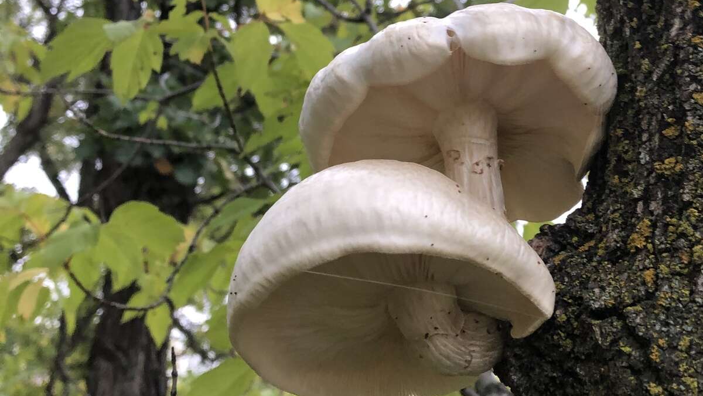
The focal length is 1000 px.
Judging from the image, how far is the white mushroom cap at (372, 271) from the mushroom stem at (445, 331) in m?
Approximately 0.039 meters.
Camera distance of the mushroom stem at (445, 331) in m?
Approximately 0.402 meters.
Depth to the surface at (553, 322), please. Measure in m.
Approximately 0.365 meters.
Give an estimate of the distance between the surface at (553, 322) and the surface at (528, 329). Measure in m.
Approximately 0.012 meters.
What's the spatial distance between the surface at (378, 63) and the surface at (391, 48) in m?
Approximately 0.009 meters.
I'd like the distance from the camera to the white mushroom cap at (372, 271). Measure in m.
Approximately 0.411 meters.
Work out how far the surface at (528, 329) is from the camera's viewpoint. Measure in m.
Approximately 0.372 meters.
